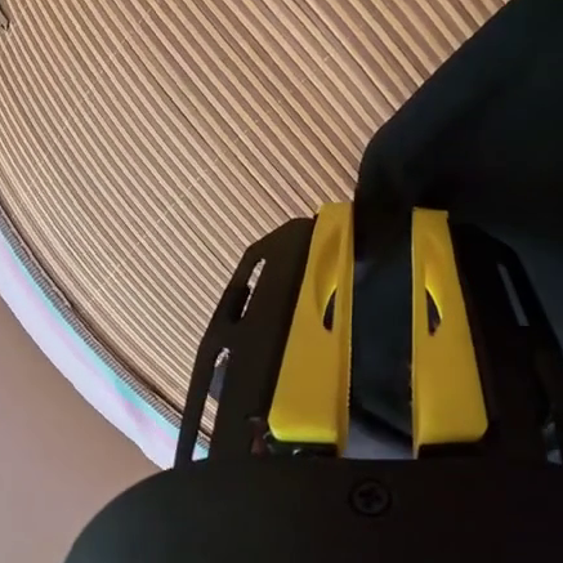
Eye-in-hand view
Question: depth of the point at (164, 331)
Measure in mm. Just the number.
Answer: 255

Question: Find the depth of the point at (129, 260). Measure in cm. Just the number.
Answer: 24

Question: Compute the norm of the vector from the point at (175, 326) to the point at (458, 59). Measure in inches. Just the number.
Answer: 9

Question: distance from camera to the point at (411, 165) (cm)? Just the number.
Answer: 15

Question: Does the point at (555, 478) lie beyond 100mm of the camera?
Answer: no

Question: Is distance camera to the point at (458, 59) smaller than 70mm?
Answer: no

